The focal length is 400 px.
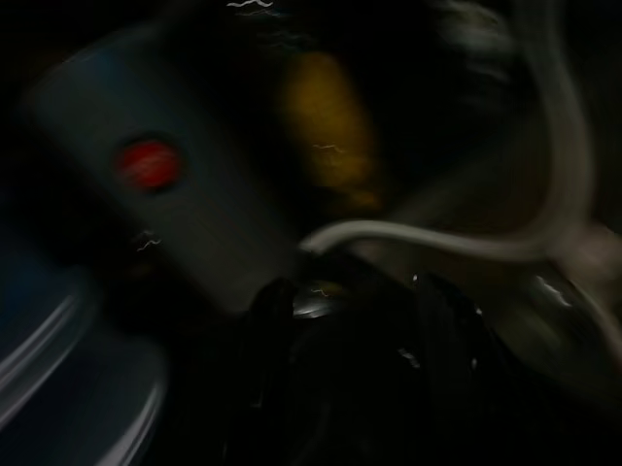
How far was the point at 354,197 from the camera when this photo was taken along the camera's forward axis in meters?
0.431

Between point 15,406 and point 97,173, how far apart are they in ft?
0.514

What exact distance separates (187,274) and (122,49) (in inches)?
7.28

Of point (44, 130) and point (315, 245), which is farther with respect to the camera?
point (315, 245)

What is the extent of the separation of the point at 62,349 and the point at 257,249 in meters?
0.161

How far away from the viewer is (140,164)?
29.0cm

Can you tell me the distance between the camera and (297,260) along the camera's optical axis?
0.384 metres

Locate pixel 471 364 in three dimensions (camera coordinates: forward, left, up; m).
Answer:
(0.075, -0.030, -0.025)

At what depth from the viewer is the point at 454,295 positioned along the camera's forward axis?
0.096 meters

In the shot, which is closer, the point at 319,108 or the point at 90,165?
the point at 90,165

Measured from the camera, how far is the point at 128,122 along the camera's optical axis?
280 millimetres

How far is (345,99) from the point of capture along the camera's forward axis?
41.3 cm

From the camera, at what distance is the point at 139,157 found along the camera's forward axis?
288 mm

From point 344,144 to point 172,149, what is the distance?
189mm

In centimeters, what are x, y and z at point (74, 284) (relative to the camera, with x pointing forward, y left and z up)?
(29.5, 18.1, -3.9)

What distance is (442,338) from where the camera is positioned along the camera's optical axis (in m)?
0.088

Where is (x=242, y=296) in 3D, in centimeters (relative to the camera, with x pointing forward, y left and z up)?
(36.3, 6.7, -5.8)

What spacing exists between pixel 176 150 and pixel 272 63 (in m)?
0.142

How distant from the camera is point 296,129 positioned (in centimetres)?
40.7

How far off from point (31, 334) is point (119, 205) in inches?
4.21
